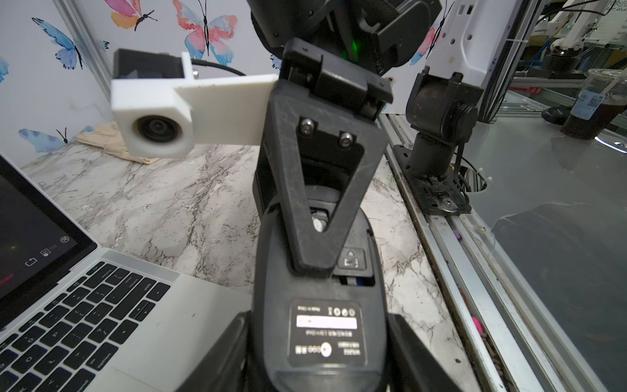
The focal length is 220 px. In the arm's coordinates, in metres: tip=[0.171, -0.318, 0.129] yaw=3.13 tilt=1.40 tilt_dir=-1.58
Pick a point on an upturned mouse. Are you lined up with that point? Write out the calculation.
Upturned mouse: at (325, 322)
Spot straight below the gripper: (316, 324)
Error right in the image: about 0.003 m
Error up in the image: about -0.013 m
Image right, in the arm's axes = (cos(yaw), sin(yaw)) = (cos(3.13), sin(3.13)) = (-1.000, 0.012)
Image up, in the arm's axes = (-sin(yaw), cos(yaw)) = (-0.012, -1.000)
Move = error right * image right + error up * image up = 0.003 * (-1.000, 0.012) + (-0.013) * (-0.012, -1.000) = (-0.003, 0.013) m
Goal = tip + move = (0.171, -0.318) + (-0.003, 0.013) = (0.168, -0.305) m
Length of the move = sqrt((-0.003)^2 + 0.013^2) = 0.013 m
Lined up (within 0.02 m)? 0.013 < 0.02, so yes
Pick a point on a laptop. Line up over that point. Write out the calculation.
Laptop: at (190, 316)
Spot straight below the gripper: (316, 324)
Error right in the image: about -0.120 m
Error up in the image: about 0.059 m
Image right, in the arm's axes = (cos(yaw), sin(yaw)) = (cos(3.13), sin(3.13)) = (-1.000, 0.012)
Image up, in the arm's axes = (-sin(yaw), cos(yaw)) = (-0.012, -1.000)
Move = error right * image right + error up * image up = -0.120 * (-1.000, 0.012) + 0.059 * (-0.012, -1.000) = (0.119, -0.060) m
Goal = tip + move = (0.171, -0.318) + (0.119, -0.060) = (0.290, -0.378) m
Length of the move = sqrt(0.119^2 + (-0.060)^2) = 0.133 m
Lined up before moving (within 0.02 m)? 0.133 >= 0.02, so no
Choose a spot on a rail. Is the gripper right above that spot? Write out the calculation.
Rail: at (451, 271)
Spot straight below the gripper: (316, 324)
Error right in the image: about 0.161 m
Error up in the image: about 0.115 m
Image right, in the arm's axes = (cos(yaw), sin(yaw)) = (cos(3.13), sin(3.13)) = (-1.000, 0.012)
Image up, in the arm's axes = (-sin(yaw), cos(yaw)) = (-0.012, -1.000)
Move = error right * image right + error up * image up = 0.161 * (-1.000, 0.012) + 0.115 * (-0.012, -1.000) = (-0.162, -0.113) m
Goal = tip + move = (0.171, -0.318) + (-0.162, -0.113) = (0.009, -0.431) m
Length of the move = sqrt((-0.162)^2 + (-0.113)^2) = 0.198 m
Lined up (within 0.02 m)? 0.198 >= 0.02, so no
